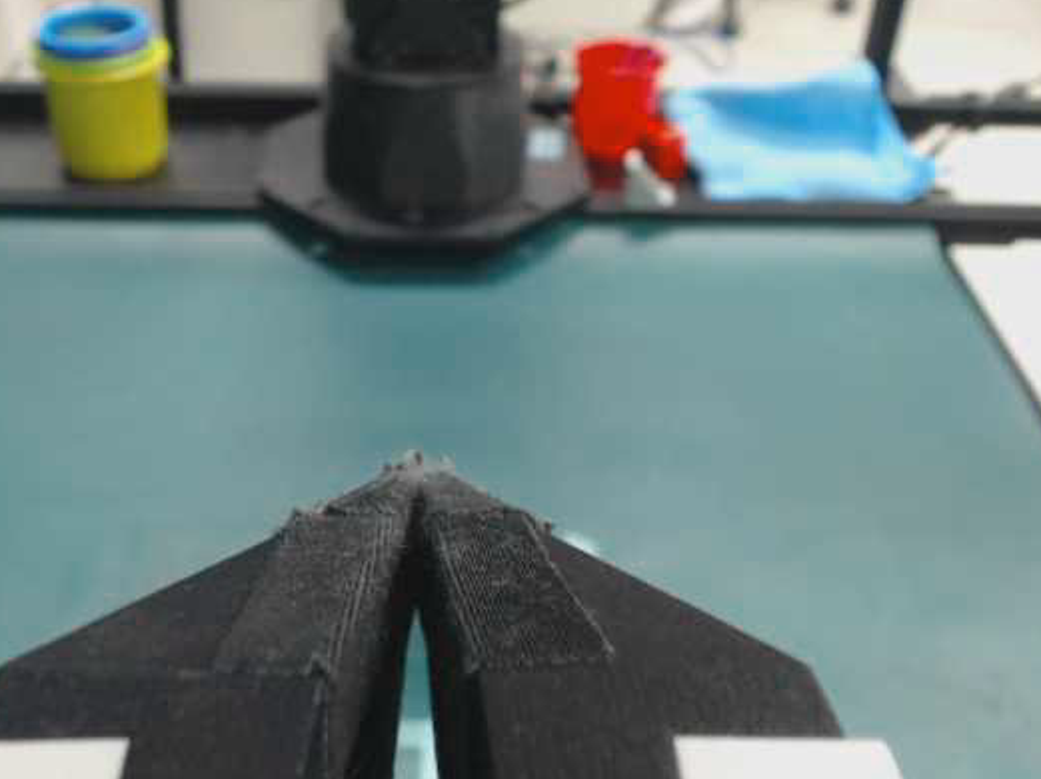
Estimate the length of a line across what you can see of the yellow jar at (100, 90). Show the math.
Actual size ≈ 8.8 cm
Edges: (46, 90), (166, 90)
Apparent size = 166 - 46 = 120 px
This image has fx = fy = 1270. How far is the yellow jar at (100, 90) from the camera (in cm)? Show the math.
Depth = focal length · actual size / apparent size = 1270 · 8.8 / 120 = 93.1 cm
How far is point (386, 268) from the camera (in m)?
0.844
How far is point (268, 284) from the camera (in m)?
0.817
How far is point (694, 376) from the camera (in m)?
0.716
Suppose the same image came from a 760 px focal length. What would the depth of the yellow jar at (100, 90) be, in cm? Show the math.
Depth = focal length · actual size / apparent size = 760 · 8.8 / 120 = 55.7 cm
